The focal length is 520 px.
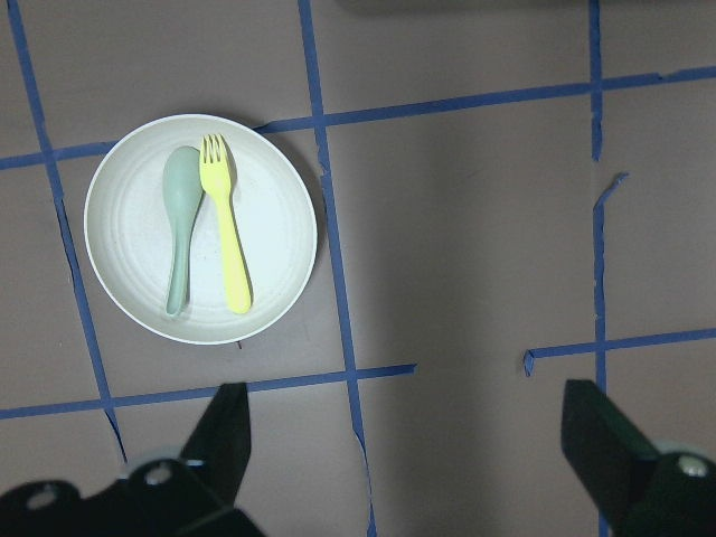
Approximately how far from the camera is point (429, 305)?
48.8 centimetres

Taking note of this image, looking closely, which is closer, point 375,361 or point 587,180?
point 587,180

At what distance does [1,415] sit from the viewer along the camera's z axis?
0.510 meters

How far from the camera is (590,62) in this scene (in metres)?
0.441

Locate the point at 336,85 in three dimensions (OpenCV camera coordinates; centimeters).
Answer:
(-2.6, -15.5, 44.5)

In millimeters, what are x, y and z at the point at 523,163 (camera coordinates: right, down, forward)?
(137, -91, 459)

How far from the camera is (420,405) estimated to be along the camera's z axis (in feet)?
1.672

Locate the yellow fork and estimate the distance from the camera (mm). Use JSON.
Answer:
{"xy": [224, 239], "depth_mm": 465}

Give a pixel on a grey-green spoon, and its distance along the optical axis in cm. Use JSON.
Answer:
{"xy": [178, 231], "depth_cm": 46.4}

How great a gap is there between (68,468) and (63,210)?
0.259 metres

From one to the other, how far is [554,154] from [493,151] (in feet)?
0.174

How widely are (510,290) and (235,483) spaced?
1.289 feet

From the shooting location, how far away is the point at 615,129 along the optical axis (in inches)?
17.83

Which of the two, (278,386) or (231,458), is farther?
(278,386)

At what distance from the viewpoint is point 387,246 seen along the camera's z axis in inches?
18.75

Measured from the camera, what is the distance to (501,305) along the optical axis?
48.8cm

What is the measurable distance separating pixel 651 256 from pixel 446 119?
0.744 feet

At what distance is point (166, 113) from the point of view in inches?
17.83

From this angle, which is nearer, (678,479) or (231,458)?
(678,479)
